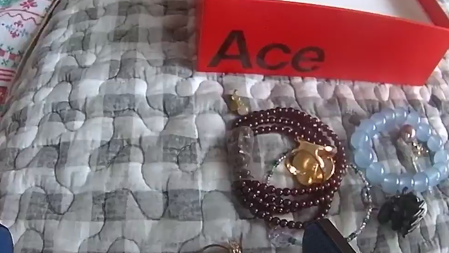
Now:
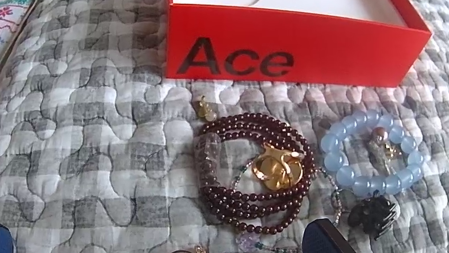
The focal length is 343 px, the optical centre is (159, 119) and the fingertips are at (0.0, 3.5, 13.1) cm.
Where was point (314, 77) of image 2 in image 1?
[343, 74]
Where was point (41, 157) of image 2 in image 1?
[70, 148]
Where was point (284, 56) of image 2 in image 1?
[315, 51]
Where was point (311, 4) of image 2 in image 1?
[340, 0]
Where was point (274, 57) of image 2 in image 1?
[305, 52]
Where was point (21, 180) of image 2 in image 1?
[48, 171]
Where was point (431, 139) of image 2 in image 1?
out of view
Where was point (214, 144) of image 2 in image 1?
[247, 138]
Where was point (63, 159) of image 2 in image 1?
[93, 151]
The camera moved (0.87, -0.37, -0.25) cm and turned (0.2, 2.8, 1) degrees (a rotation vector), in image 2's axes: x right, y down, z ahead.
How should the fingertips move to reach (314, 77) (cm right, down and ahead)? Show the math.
Match in image 1: (343, 74)
Lens distortion: too large to triangulate
Depth by eye ≈ 21.4 cm
Right of the camera ≈ 10.5 cm
Down from the camera ≈ -2.8 cm
Offset = (right, down, depth) - fingertips = (10.5, -2.8, 21.4) - (0.0, 3.5, 13.1) = (10.5, -6.3, 8.3) cm
Between the fingers? no
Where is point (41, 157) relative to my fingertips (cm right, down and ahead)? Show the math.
Match in image 1: (70, 148)
Lens distortion: too large to triangulate
Depth by eye ≈ 18.2 cm
Right of the camera ≈ -6.6 cm
Down from the camera ≈ 2.1 cm
Offset = (right, down, depth) - fingertips = (-6.6, 2.1, 18.2) - (0.0, 3.5, 13.1) = (-6.6, -1.4, 5.1) cm
Between the fingers? no
